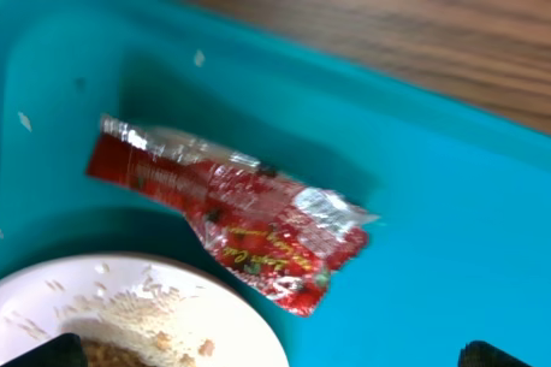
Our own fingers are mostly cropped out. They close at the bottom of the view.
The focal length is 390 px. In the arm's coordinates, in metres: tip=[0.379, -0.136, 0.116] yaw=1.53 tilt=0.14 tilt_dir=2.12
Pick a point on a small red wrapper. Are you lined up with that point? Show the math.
Small red wrapper: pixel (277, 228)
Where the gripper would land: (251, 222)
Offset right in the image ~ 0.012 m
Offset up in the image ~ -0.003 m
Image right, in the arm's axes = (cos(yaw), sin(yaw)) = (cos(1.53), sin(1.53)) = (0.041, 0.999)
Image up, in the arm's axes = (-sin(yaw), cos(yaw)) = (-0.999, 0.041)
Move = offset right * image right + offset up * image up = 0.012 * (0.041, 0.999) + (-0.003) * (-0.999, 0.041) = (0.003, 0.012) m
Goal = tip + move = (0.379, -0.136) + (0.003, 0.012) = (0.382, -0.124) m
Length of the move = sqrt(0.003**2 + 0.012**2) = 0.012 m
Lined up (within 0.02 m)? 0.012 < 0.02, so yes
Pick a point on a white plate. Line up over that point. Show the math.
White plate: pixel (30, 307)
Where the gripper would land: (251, 222)
Offset right in the image ~ -0.119 m
Offset up in the image ~ -0.058 m
Image right, in the arm's axes = (cos(yaw), sin(yaw)) = (cos(1.53), sin(1.53)) = (0.041, 0.999)
Image up, in the arm's axes = (-sin(yaw), cos(yaw)) = (-0.999, 0.041)
Move = offset right * image right + offset up * image up = -0.119 * (0.041, 0.999) + (-0.058) * (-0.999, 0.041) = (0.053, -0.121) m
Goal = tip + move = (0.379, -0.136) + (0.053, -0.121) = (0.432, -0.257) m
Length of the move = sqrt(0.053**2 + (-0.121)**2) = 0.132 m
Lined up before moving (within 0.02 m)? 0.132 >= 0.02, so no
